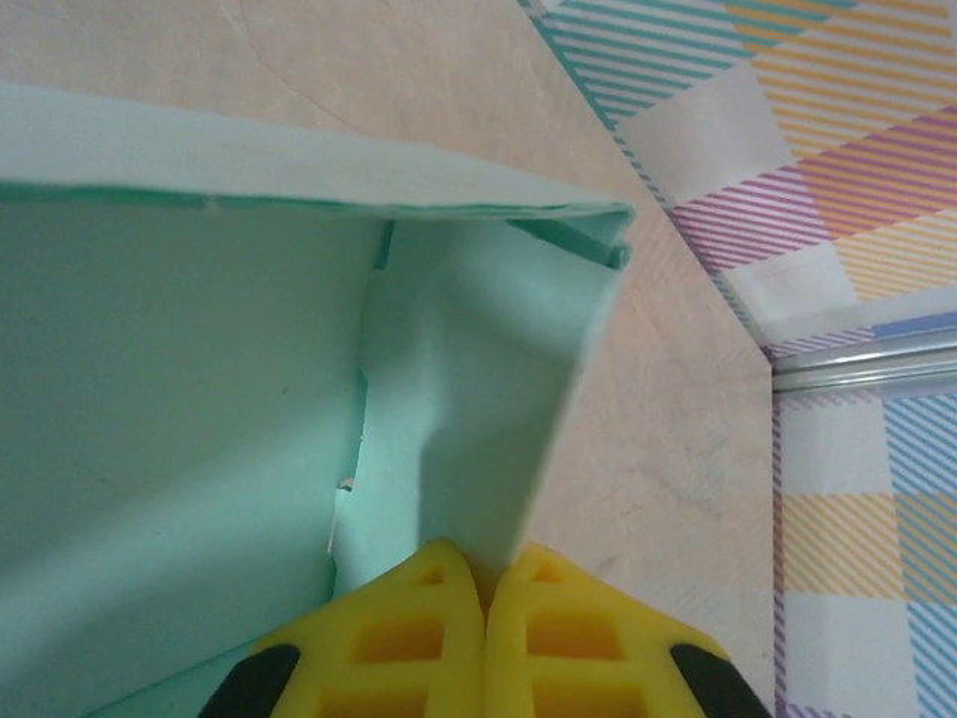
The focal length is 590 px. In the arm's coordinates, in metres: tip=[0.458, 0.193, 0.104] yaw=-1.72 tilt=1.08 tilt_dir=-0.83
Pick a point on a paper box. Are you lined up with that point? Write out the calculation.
Paper box: at (479, 406)
Going straight down, the gripper lands at: (220, 568)
Offset right in the image: about -0.006 m (measured in the arm's xy plane; from this camera angle, the point appears right of the landing spot)
Offset up in the image: about 0.027 m
Image right, in the arm's axes = (cos(yaw), sin(yaw)) = (cos(-1.72), sin(-1.72)) = (-0.149, -0.989)
Image up, in the arm's axes = (-sin(yaw), cos(yaw)) = (0.989, -0.149)
Move = offset right * image right + offset up * image up = -0.006 * (-0.149, -0.989) + 0.027 * (0.989, -0.149) = (0.028, 0.002) m
New position = tip + move = (0.458, 0.193) + (0.028, 0.002) = (0.486, 0.195) m
Length of the move = sqrt(0.028^2 + 0.002^2) = 0.028 m
Lined up (within 0.02 m)? 0.028 >= 0.02, so no
